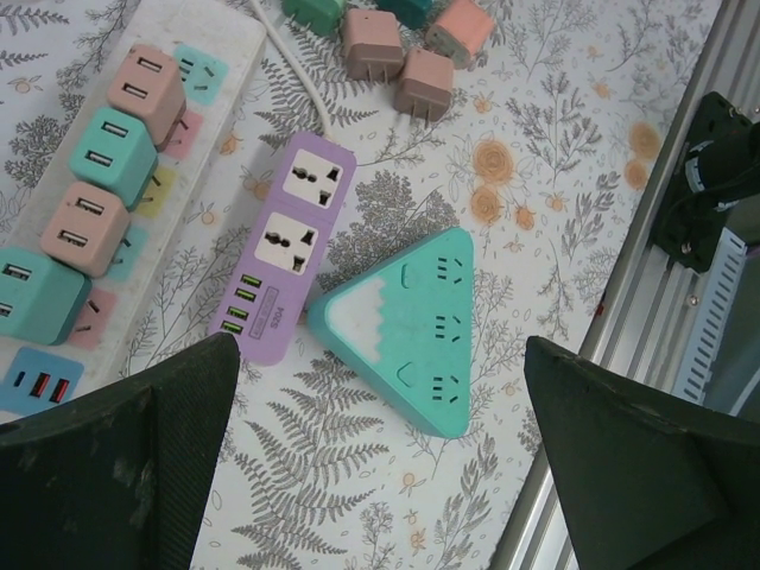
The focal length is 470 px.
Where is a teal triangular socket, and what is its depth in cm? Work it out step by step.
Position in the image: (410, 327)
Edge pixels: (312, 333), (472, 333)
Size in pixels = 472 - 312 = 160 px
Real size ~ 11.5 cm
Depth = focal length * real size / size in pixels = 470 * 11.5 / 160 = 33.8 cm
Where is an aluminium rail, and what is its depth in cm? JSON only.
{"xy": [665, 356], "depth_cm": 42.7}
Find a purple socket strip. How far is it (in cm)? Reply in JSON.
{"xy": [285, 244], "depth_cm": 30.8}
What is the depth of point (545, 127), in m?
0.425
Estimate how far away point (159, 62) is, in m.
0.253
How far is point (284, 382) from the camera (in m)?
0.320
